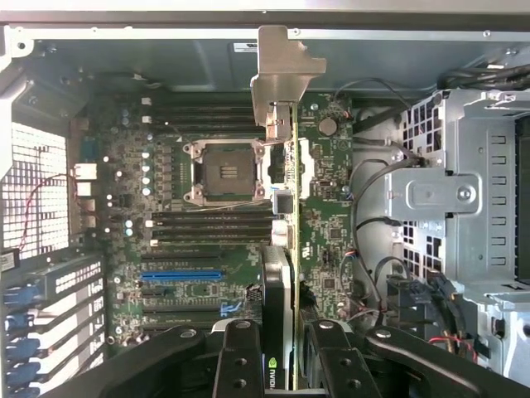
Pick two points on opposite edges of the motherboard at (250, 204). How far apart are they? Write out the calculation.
True size ≈ 28.6 cm
Edge pixels: (100, 226), (349, 190)
Size in the image = √((349 − 100)² + (226 − 190)²) = 252 px
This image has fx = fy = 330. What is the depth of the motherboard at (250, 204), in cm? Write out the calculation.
Depth = focal length × true size ÷ size in the image = 330 × 28.6 ÷ 252 = 37.5 cm
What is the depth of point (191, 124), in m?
0.370
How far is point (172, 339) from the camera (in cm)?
9.5
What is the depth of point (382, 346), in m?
0.094
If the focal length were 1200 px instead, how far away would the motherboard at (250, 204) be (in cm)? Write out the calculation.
Depth = focal length × true size ÷ size in the image = 1200 × 28.6 ÷ 252 = 136.2 cm
